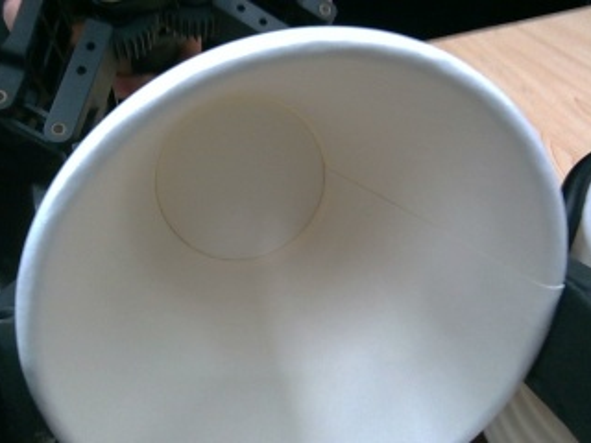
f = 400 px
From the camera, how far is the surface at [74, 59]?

12.9 centimeters or so.

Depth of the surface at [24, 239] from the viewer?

Maybe 39.3 centimeters.

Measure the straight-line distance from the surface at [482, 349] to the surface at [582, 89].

Roughly 40.5 centimeters in a straight line.

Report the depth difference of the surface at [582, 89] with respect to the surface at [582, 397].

31.8 centimeters.

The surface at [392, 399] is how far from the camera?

About 8.2 centimeters from the camera.

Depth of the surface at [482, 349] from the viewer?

Its depth is about 7.6 centimeters.

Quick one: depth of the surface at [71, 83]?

The camera is 12.7 centimeters from the surface at [71, 83].

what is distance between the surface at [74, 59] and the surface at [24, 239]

Straight line: 34.3 centimeters.

